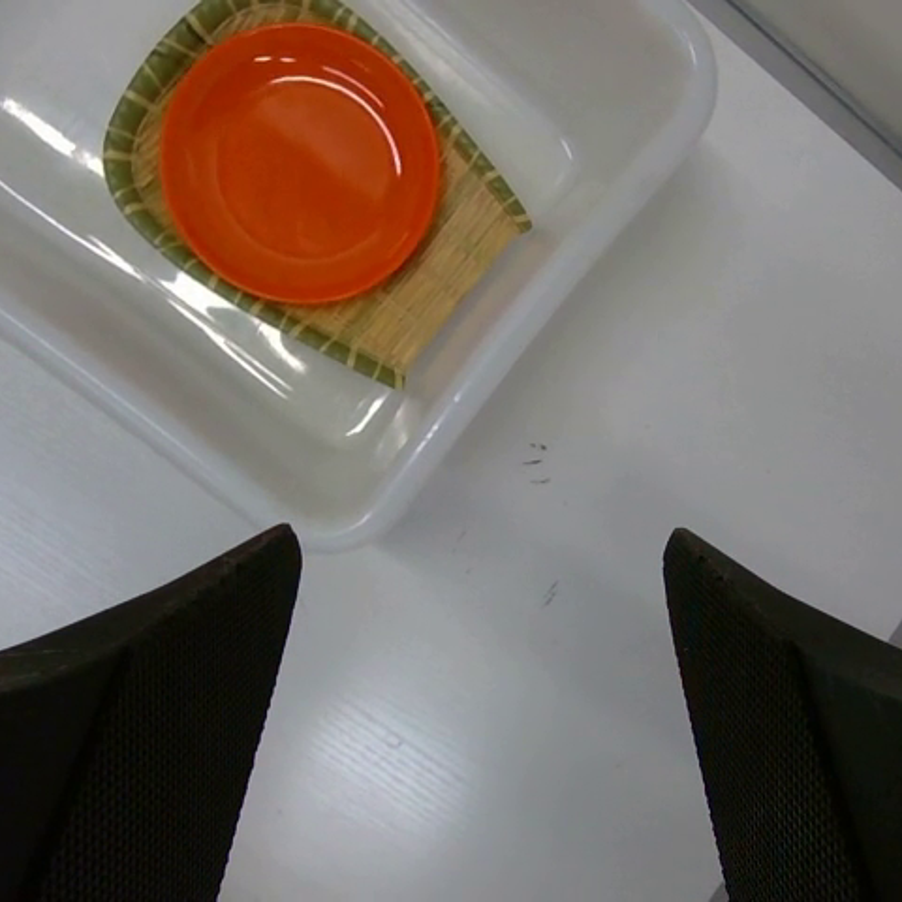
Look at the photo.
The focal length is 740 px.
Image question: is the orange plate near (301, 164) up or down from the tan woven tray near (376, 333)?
up
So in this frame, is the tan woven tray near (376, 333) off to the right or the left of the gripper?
left
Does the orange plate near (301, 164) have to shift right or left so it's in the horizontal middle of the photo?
right
